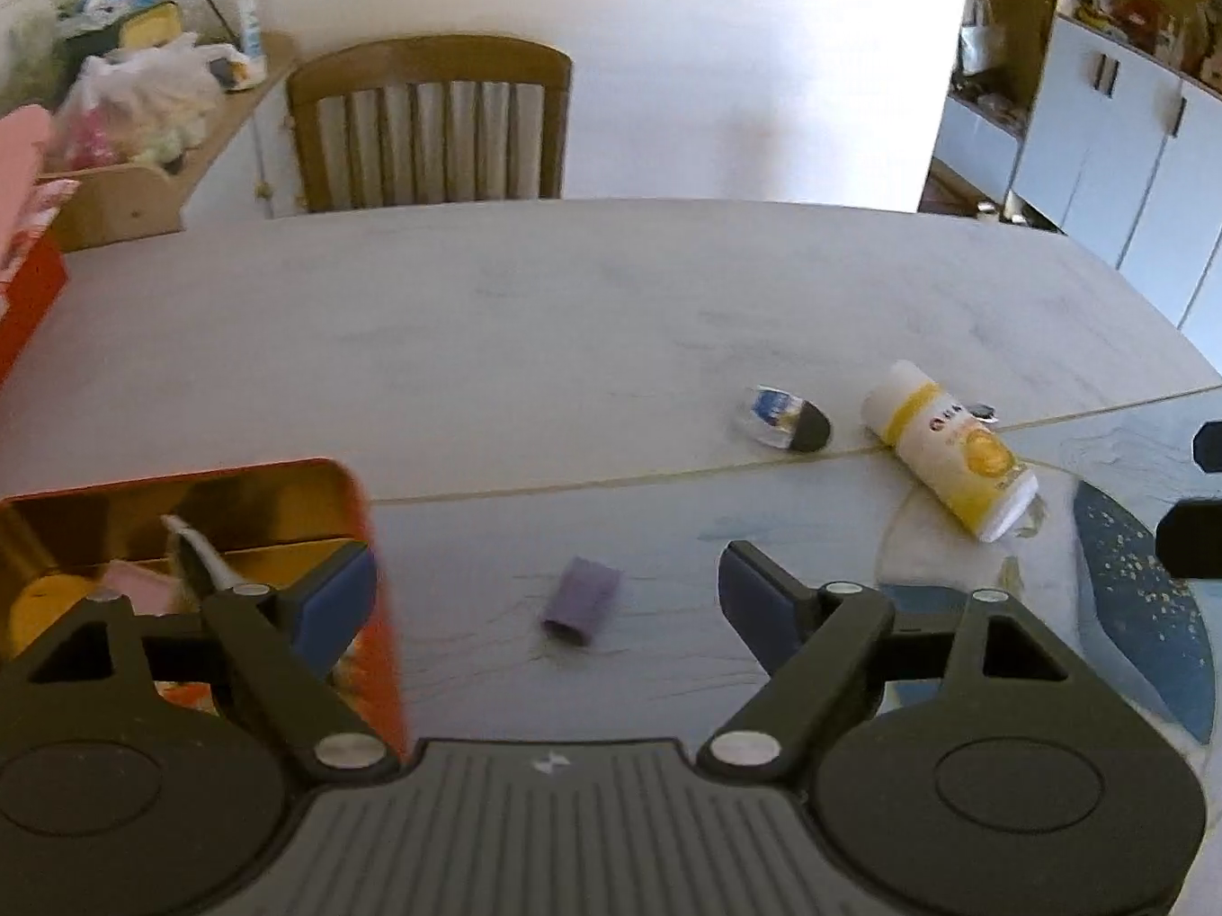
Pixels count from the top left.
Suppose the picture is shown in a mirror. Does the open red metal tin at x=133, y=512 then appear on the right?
yes
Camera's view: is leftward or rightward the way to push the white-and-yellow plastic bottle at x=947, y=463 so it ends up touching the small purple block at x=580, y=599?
leftward
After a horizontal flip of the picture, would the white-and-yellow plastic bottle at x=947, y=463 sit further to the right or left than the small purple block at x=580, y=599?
left
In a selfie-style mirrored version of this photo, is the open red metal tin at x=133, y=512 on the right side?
yes
